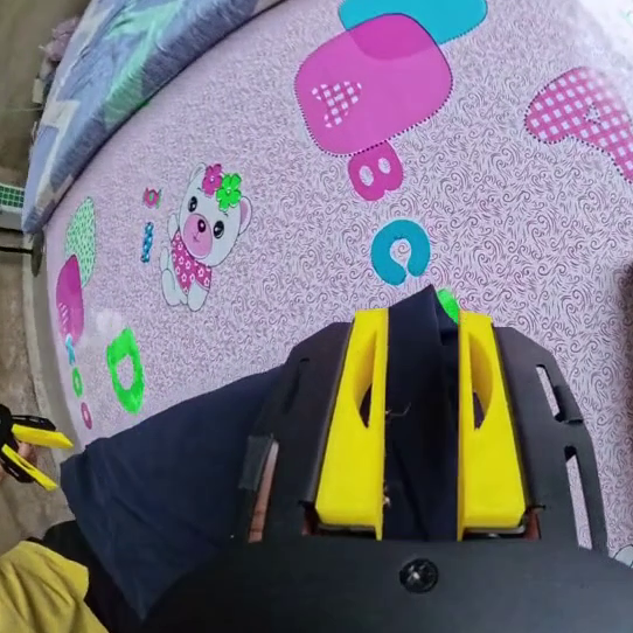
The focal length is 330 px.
In this image, the depth of pixel x=411, y=285 is roughly two hundred forty-eight millimetres.
Pixel x=612, y=157 sits one hundred sixty-five millimetres from the camera.
Measured in 3D, the distance from pixel x=411, y=285 to pixel x=612, y=157 is one hundred ninety-seven millimetres.
From the viewpoint of this photo, pixel x=272, y=160 is three hundred seventeen millimetres away.
Taking depth into account, pixel x=426, y=143 and pixel x=248, y=61 are two hundred seventy-two millimetres apart.
Pixel x=426, y=143 has a depth from the camera of two hundred forty-two millimetres.
